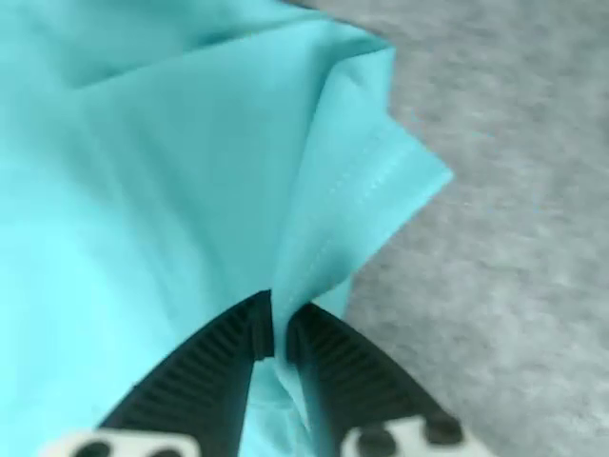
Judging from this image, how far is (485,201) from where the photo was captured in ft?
0.50

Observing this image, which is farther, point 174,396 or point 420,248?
point 420,248

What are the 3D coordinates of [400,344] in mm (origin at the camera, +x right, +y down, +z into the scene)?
(39, 46, 171)

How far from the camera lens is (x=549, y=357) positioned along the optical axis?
6.62 inches

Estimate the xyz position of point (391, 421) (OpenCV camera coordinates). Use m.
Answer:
(0.017, 0.036, 0.080)

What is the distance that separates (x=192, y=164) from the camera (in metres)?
0.15

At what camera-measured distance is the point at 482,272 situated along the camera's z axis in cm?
16.0

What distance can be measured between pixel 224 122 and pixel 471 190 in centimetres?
8.9

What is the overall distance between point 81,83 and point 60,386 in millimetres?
124

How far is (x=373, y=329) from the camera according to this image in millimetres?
170

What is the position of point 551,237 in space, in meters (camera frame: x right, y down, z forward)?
(0.089, 0.003, 0.154)

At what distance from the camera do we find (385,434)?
0.07 meters

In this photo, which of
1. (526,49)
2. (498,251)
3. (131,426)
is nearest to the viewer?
(131,426)

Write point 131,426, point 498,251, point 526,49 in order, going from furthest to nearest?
point 498,251, point 526,49, point 131,426

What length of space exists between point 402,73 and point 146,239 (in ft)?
0.35

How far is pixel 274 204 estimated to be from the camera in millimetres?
151

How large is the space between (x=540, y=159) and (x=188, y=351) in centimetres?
12.8

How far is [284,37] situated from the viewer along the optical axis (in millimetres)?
134

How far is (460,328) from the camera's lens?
16.7 centimetres

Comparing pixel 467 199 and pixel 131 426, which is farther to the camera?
pixel 467 199

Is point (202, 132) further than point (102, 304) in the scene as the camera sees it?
No

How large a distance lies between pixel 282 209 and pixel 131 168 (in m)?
0.06

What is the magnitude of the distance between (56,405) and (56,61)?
0.14m
